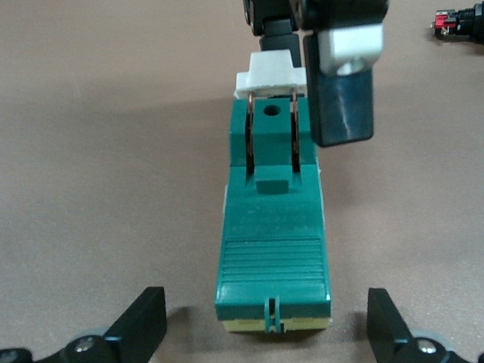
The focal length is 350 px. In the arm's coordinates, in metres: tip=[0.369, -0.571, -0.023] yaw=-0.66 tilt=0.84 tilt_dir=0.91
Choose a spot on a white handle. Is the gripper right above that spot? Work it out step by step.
White handle: at (269, 72)
Going straight down, the gripper lands at: (266, 309)
Error right in the image ≈ 0.002 m
Error up in the image ≈ 0.104 m
Image right, in the arm's axes = (cos(yaw), sin(yaw)) = (cos(-0.66), sin(-0.66)) = (0.790, -0.613)
Image up, in the arm's axes = (-sin(yaw), cos(yaw)) = (0.613, 0.790)
Move = error right × image right + error up × image up = 0.002 × (0.790, -0.613) + 0.104 × (0.613, 0.790) = (0.065, 0.081) m
Goal = tip + move = (0.369, -0.571) + (0.065, 0.081) = (0.434, -0.490) m
Distance to move = √(0.065² + 0.081²) = 0.104 m
Lined up (within 0.02 m)? 0.104 ≥ 0.02, so no
